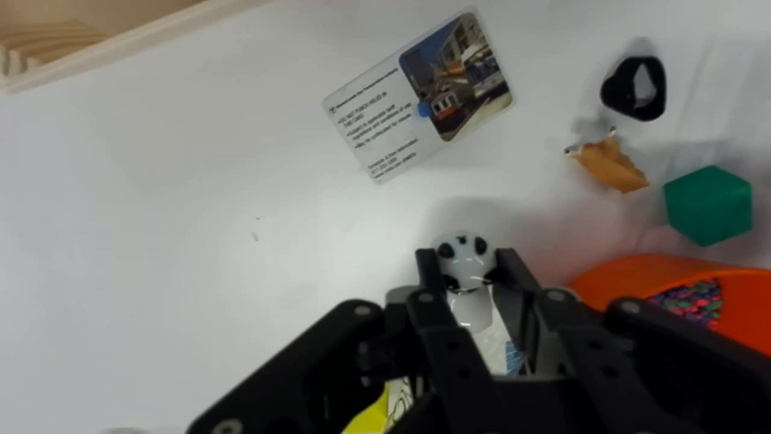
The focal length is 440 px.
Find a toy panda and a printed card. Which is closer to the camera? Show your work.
Toy panda: pixel (466, 266), depth ~ 15.9 cm
Printed card: pixel (421, 97), depth ~ 22.1 cm
Compare the depths: 15.9 < 22.1
Answer: toy panda
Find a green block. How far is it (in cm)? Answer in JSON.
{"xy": [709, 205], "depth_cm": 23.1}
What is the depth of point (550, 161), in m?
0.243
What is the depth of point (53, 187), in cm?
23.1
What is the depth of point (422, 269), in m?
0.152
